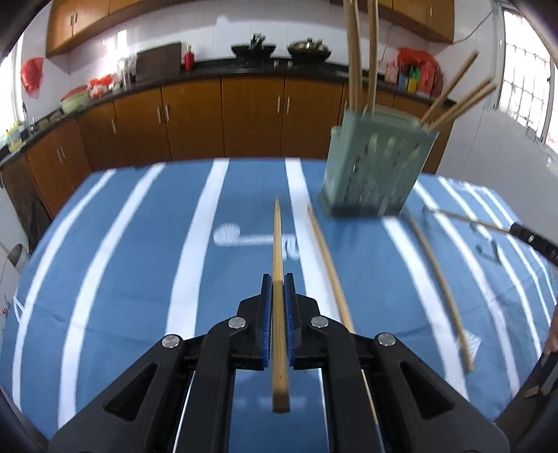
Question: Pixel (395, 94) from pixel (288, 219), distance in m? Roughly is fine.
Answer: Roughly 1.51 m.

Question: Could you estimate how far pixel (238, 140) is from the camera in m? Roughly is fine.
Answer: Roughly 1.31 m.

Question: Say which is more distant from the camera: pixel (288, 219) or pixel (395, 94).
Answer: Pixel (395, 94).

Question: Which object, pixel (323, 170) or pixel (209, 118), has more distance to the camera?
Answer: Pixel (209, 118).

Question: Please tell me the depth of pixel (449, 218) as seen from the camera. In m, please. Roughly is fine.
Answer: Roughly 0.31 m.

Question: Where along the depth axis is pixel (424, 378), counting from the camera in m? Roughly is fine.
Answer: Roughly 0.04 m.

